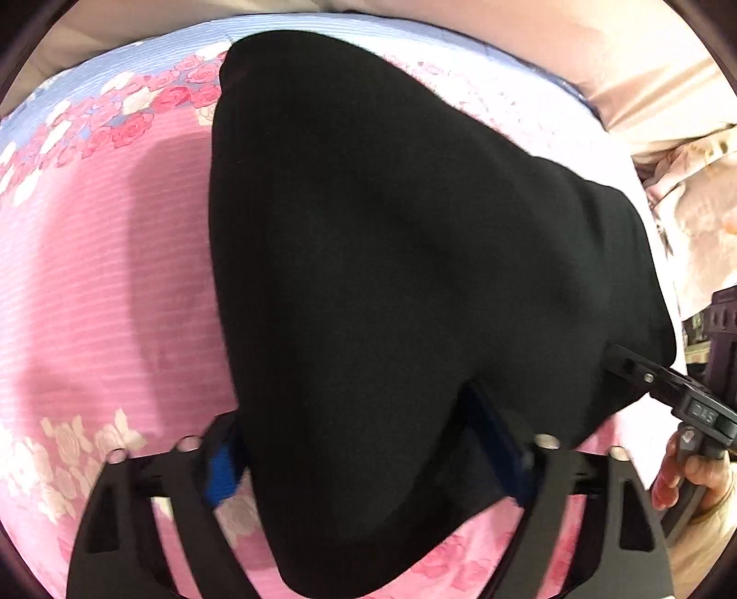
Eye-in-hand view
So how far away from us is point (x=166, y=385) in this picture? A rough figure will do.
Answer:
10 centimetres.
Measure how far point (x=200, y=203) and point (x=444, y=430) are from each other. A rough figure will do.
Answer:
16 centimetres.
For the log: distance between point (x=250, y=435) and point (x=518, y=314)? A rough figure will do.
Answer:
12 centimetres.
